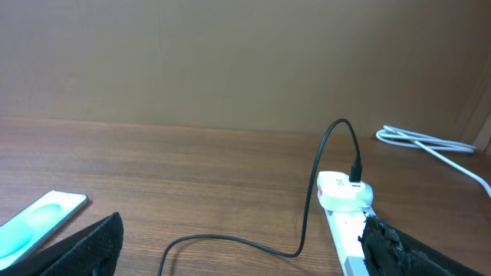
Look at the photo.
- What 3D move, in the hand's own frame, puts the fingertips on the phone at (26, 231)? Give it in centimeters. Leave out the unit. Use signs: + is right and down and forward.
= [-27.4, 16.5, 16.0]
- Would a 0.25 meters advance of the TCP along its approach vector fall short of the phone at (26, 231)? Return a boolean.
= False
